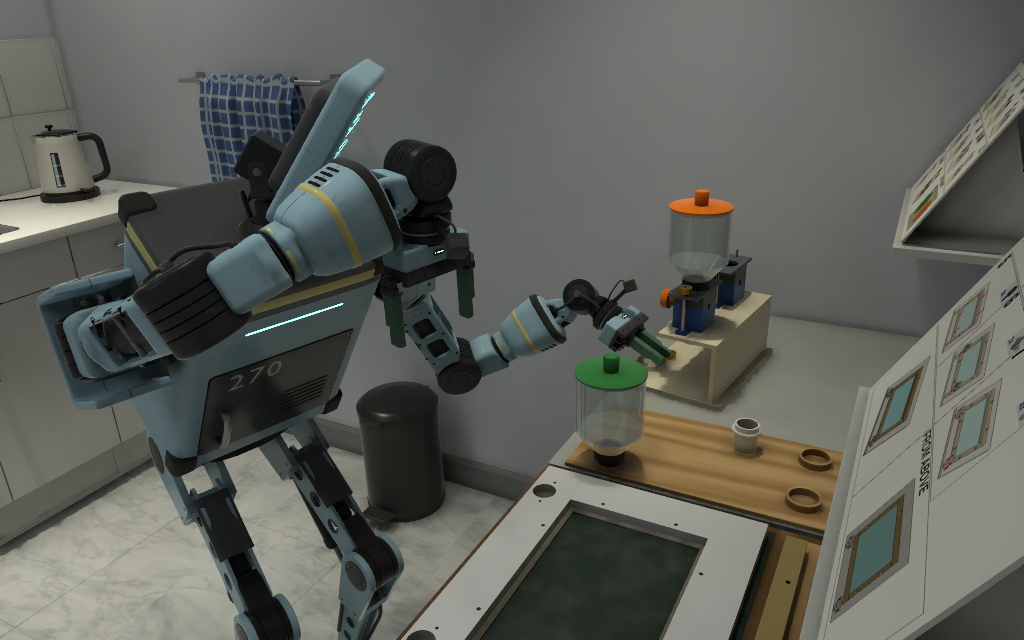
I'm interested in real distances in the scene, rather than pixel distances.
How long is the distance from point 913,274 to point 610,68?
0.824m

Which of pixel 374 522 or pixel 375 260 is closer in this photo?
pixel 375 260

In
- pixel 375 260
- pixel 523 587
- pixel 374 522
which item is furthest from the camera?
pixel 374 522

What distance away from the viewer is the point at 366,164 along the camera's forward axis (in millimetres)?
2242

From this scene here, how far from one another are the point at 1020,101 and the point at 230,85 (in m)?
2.009

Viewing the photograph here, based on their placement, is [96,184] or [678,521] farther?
[96,184]

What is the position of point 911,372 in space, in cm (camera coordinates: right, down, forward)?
(35.6, 4.7, 67.4)

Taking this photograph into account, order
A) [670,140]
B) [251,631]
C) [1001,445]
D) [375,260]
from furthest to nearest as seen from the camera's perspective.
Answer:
[670,140], [251,631], [375,260], [1001,445]

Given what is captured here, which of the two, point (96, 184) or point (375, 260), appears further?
point (96, 184)

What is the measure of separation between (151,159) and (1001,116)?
8.397 feet

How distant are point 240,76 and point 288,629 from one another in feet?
5.280

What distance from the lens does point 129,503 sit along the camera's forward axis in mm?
2472

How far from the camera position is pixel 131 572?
2163 millimetres

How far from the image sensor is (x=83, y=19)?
260.3 centimetres

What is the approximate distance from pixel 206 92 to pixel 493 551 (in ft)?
6.194

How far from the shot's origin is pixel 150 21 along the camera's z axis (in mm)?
2456

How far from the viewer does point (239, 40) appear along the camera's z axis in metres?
2.306

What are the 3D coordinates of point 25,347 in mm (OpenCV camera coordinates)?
(-1418, 80, 2202)

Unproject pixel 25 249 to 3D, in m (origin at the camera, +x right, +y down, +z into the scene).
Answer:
(-1.390, -0.201, 2.159)

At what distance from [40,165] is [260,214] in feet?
5.910

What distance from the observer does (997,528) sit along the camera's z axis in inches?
14.55

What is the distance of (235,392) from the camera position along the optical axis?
4.047 ft

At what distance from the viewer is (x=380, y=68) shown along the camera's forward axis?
46.50 inches
